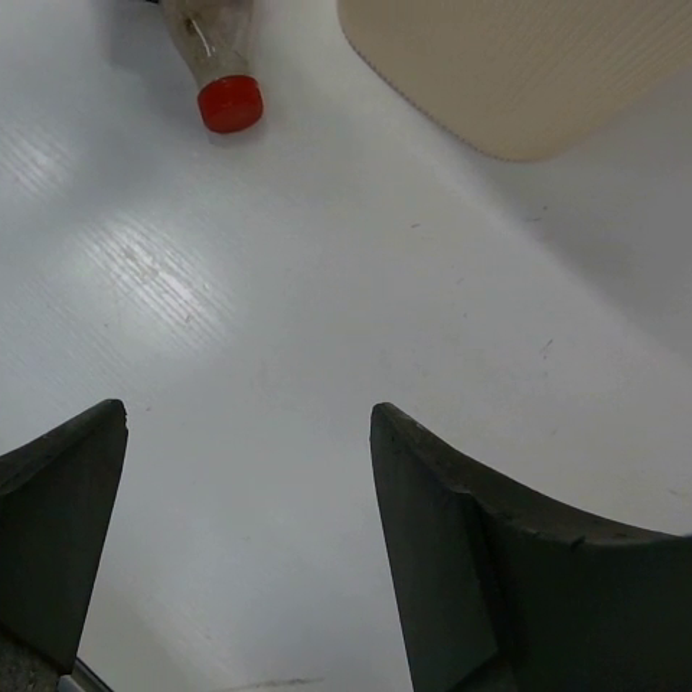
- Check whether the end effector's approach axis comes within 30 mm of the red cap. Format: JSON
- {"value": false}
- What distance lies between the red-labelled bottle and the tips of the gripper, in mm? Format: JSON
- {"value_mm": 287}
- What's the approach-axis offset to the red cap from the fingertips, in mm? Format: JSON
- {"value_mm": 250}
